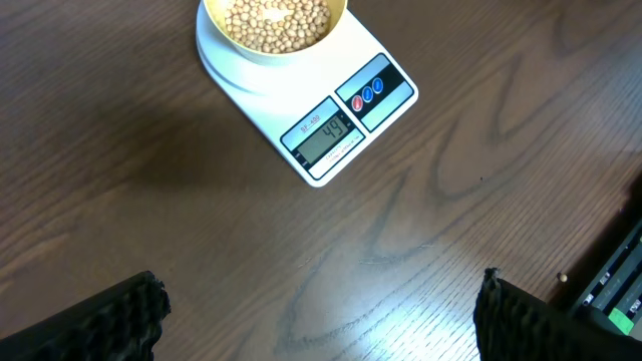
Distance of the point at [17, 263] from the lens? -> 29.6 cm.
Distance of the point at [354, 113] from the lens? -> 32.7 cm.
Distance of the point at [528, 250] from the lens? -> 34.2 cm.
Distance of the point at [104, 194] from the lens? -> 31.2 cm.
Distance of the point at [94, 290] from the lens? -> 29.8 cm.
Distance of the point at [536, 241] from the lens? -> 34.4 cm.
